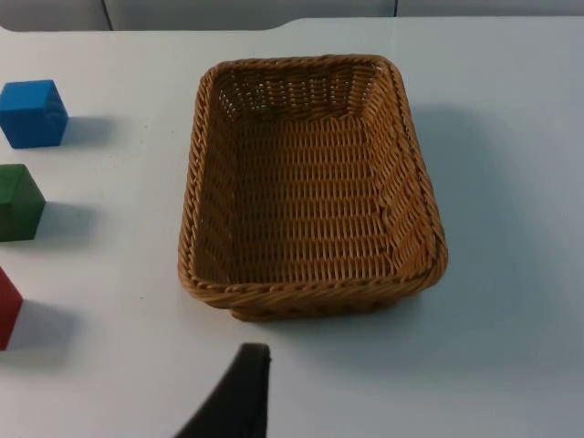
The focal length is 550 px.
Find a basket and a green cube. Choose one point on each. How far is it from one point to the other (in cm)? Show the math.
Basket: pixel (311, 219), depth: about 51.5 cm
Green cube: pixel (21, 196), depth: about 49.7 cm
Gap in the image plane: about 25.9 cm
Depth gap = 51.5 - 49.7 = 1.8 cm
Distance = sqrt(gap in the image plane^2 + depth gap^2) = sqrt(25.9^2 + 1.8^2) = 26.0 cm
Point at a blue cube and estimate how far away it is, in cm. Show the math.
Location: (33, 113)
Edge pixels: (31, 81), (36, 147)
Size in the image = sqrt((36 - 31)^2 + (147 - 81)^2) = 66 px
True size: about 6.9 cm
Depth = focal length * true size / size in the image = 550 * 6.9 / 66 = 57.5 cm
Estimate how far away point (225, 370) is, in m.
0.42
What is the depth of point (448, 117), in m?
0.61
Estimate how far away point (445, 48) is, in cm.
69.1
